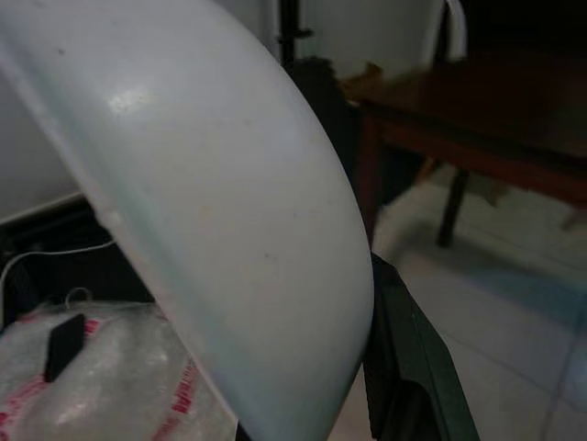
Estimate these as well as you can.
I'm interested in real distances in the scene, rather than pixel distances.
How far is the point at (97, 325) to the point at (35, 321)?
=> 16 centimetres
I need to know: is the point at (366, 306) over 4 centimetres from the camera? (yes/no)
=> Yes
the point at (35, 321) further from lens than the point at (350, 197)
(yes/no)
=> Yes
For the log: distance between the point at (350, 197) and the point at (219, 96)?
=> 3 centimetres
